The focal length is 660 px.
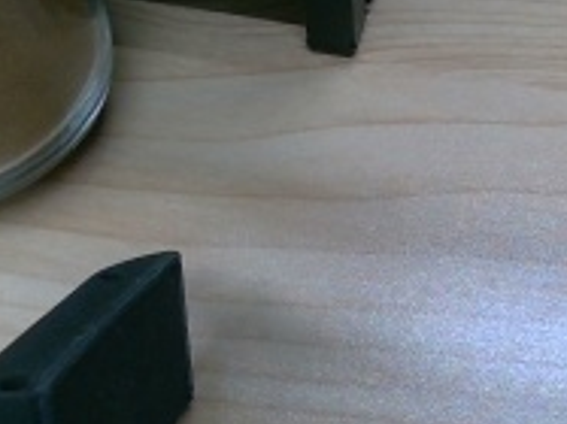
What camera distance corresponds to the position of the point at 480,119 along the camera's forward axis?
0.224 feet

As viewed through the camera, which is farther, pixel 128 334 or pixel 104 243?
pixel 104 243

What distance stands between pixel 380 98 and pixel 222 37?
2.1cm

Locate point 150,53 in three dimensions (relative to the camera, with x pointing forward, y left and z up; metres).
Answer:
(0.081, 0.015, 0.018)

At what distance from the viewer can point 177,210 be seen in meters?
0.069

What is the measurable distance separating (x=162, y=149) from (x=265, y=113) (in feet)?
0.038

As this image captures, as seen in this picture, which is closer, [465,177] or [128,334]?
[128,334]

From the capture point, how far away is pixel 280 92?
75 mm

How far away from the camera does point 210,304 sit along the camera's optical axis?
64mm

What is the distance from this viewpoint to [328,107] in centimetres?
7.2

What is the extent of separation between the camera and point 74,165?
0.244 feet

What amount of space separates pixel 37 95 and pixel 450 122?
4.0cm

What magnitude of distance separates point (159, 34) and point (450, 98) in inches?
1.39

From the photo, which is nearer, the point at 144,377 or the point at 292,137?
the point at 144,377

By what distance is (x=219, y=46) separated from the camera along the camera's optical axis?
3.12 inches

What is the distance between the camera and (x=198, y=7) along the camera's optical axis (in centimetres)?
8.3

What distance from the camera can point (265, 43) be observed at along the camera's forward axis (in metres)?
0.078

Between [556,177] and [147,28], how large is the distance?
1.99 inches

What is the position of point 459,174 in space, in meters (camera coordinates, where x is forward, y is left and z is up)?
(0.066, -0.018, 0.004)

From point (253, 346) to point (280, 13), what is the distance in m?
0.040

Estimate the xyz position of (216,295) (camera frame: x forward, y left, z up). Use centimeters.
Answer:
(6.4, 0.6, -0.8)
